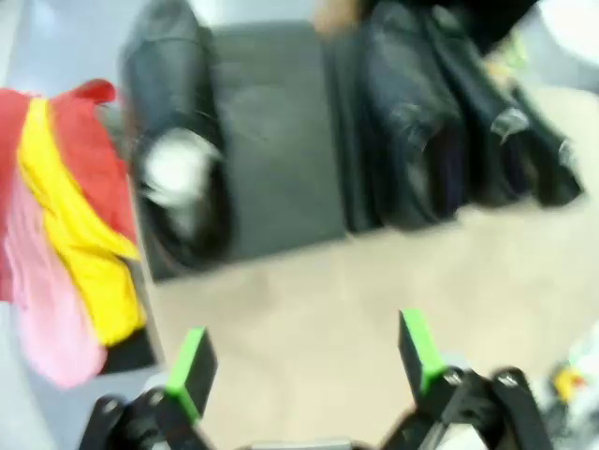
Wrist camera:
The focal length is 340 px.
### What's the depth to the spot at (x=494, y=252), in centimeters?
I'd say 49.0 cm.

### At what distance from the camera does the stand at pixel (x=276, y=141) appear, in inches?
That's 13.1 in.

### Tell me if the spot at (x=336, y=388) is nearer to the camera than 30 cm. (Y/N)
N.

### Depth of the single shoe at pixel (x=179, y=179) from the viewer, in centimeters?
About 25.2 cm.

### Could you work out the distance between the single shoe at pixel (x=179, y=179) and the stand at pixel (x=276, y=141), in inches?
Roughly 4.6 in in a straight line.

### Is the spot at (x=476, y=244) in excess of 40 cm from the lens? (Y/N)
Y.

